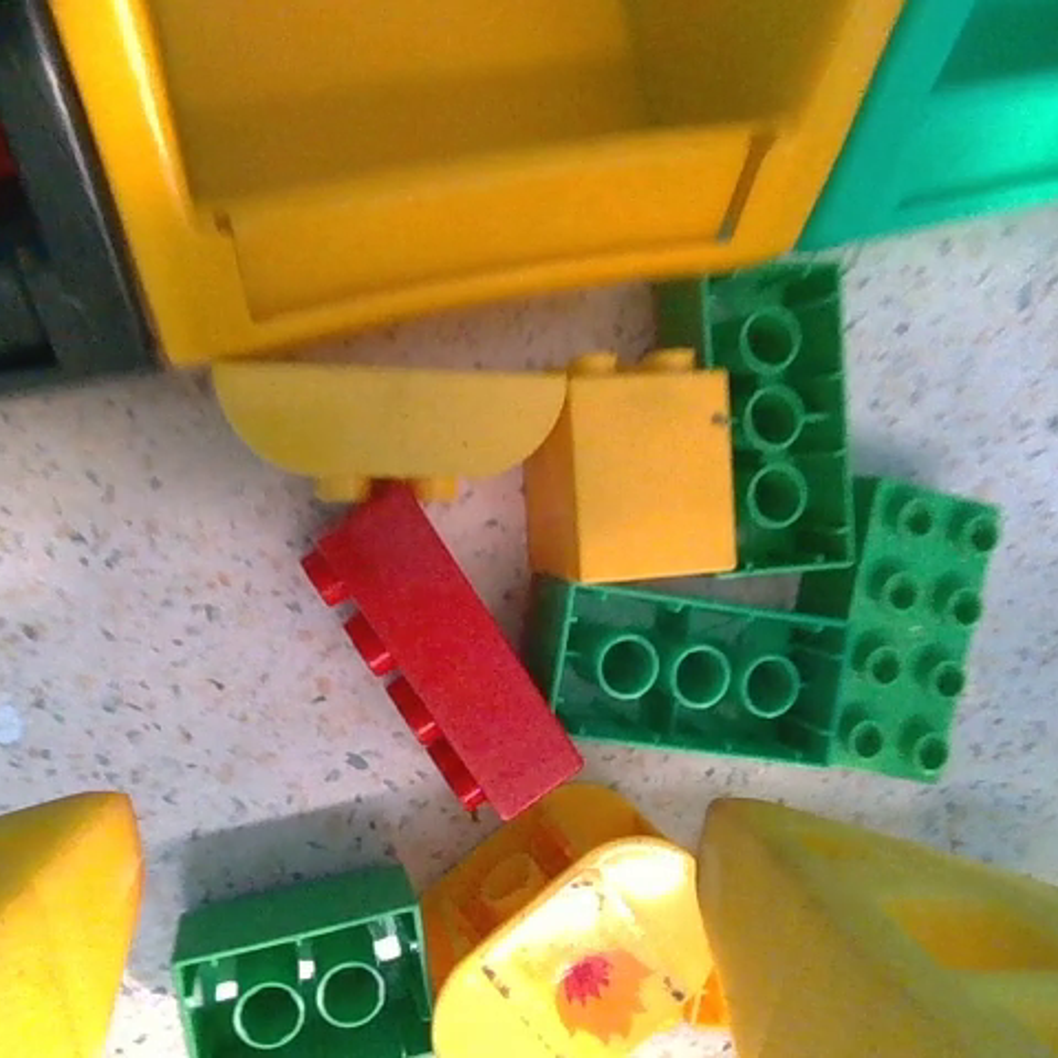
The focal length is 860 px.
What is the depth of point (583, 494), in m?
0.159
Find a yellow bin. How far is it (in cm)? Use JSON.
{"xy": [642, 153], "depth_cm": 14.3}
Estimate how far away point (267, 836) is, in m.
0.184
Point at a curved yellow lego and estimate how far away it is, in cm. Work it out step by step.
Position in the image: (340, 424)
Edge pixels: (234, 428), (542, 441)
Size in the image = √((542 - 234)² + (441 - 428)²) = 308 px
True size ≈ 5.6 cm
Distance = focal length × true size / size in the image = 860 × 5.6 / 308 = 15.6 cm
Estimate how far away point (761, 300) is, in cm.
17.7
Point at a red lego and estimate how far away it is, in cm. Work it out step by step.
Position in the image: (461, 688)
Edge pixels: (348, 517), (537, 799)
Size in the image = √((537 - 348)² + (799 - 517)²) = 339 px
True size ≈ 6.6 cm
Distance = focal length × true size / size in the image = 860 × 6.6 / 339 = 16.7 cm
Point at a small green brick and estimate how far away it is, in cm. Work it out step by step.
Position in the image: (300, 970)
Edge pixels: (176, 987), (424, 959)
Size in the image = √((424 - 176)² + (987 - 959)²) = 250 px
True size ≈ 4.7 cm
Distance = focal length × true size / size in the image = 860 × 4.7 / 250 = 16.2 cm
